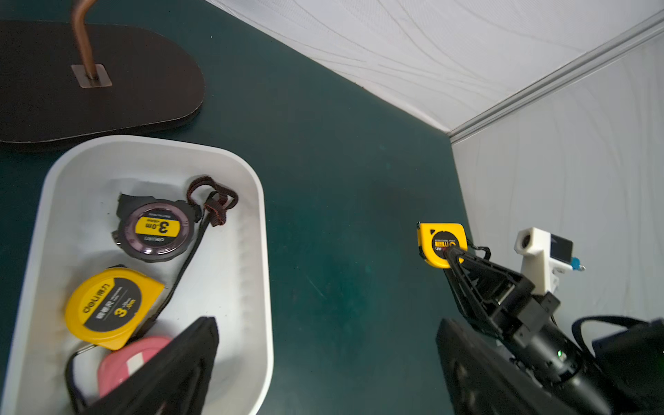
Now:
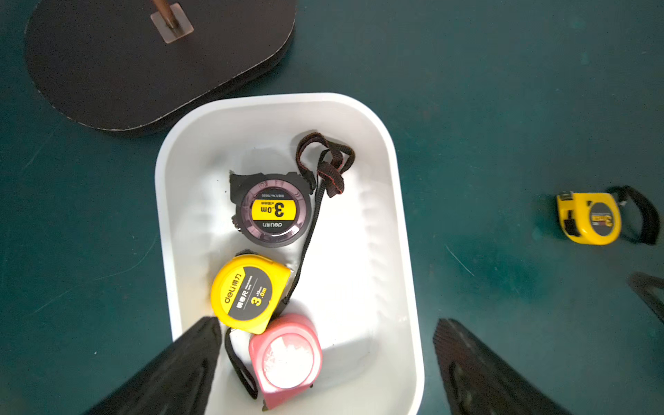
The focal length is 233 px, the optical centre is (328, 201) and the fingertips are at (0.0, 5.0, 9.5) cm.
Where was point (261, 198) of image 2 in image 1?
[148, 216]
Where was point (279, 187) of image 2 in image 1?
[167, 209]
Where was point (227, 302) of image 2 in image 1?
[86, 312]
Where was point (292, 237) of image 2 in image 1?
[172, 253]
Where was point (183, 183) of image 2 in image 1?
[68, 197]
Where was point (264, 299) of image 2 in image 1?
[130, 310]
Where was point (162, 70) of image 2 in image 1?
[70, 104]
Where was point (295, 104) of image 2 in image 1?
[194, 151]
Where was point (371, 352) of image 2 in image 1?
[234, 371]
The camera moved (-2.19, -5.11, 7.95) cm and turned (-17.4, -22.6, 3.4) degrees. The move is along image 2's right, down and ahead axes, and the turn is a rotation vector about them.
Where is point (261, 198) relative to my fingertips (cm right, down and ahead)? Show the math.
Match in image 1: (148, 216)
Lens distortion: small
Without the rotation = (148, 216) rotated by (17.4, 22.6, -3.4) degrees = (263, 154)
Shift in y = 154 - 198 = -44 px
Pixels from centre = 154 - 201 = -47 px
Depth = (focal length * move down - pixels from centre * move ahead) / shift = (233 * (-5.11) - (-47) * 7.95) / (-44) = (-1190.63 - (-373.65)) / (-44) = -816.98 / (-44) = 18.6 cm
Right of the camera = (x - centre x) * depth / focal length = (261 - 328) * 18.6 / 233 = -5.3 cm
Down from the camera = (y - centre y) * depth / focal length = (198 - 201) * 18.6 / 233 = -0.2 cm
Offset = (right, down, depth) - fingertips = (-5.3, -0.2, 18.6) - (0.0, 5.0, 9.5) = (-5.3, -5.2, 9.1) cm
Would closing now pinch that exact spot? no
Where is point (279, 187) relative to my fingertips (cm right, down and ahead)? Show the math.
Match in image 1: (167, 209)
Lens distortion: small
Without the rotation = (167, 209) rotated by (17.4, 22.6, -3.4) degrees = (275, 146)
Shift in y = 146 - 187 = -41 px
Pixels from centre = 146 - 201 = -55 px
Depth = (focal length * move down - pixels from centre * move ahead) / shift = (233 * (-5.11) - (-55) * 7.95) / (-41) = (-1190.63 - (-437.25)) / (-41) = -753.38 / (-41) = 18.4 cm
Right of the camera = (x - centre x) * depth / focal length = (279 - 328) * 18.4 / 233 = -3.9 cm
Down from the camera = (y - centre y) * depth / focal length = (187 - 201) * 18.4 / 233 = -1.1 cm
Offset = (right, down, depth) - fingertips = (-3.9, -1.1, 18.4) - (0.0, 5.0, 9.5) = (-3.9, -6.1, 8.9) cm
Would closing now pinch that exact spot? no
